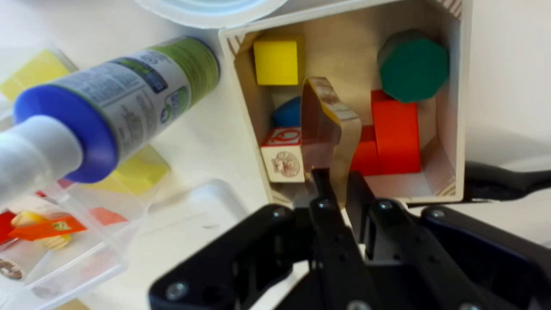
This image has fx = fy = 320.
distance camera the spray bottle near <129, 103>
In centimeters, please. 15.3
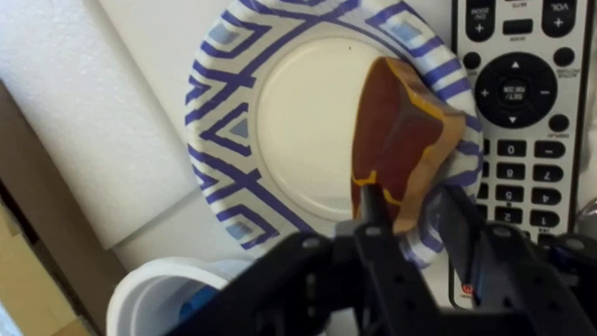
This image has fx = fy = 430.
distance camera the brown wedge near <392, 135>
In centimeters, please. 15.7
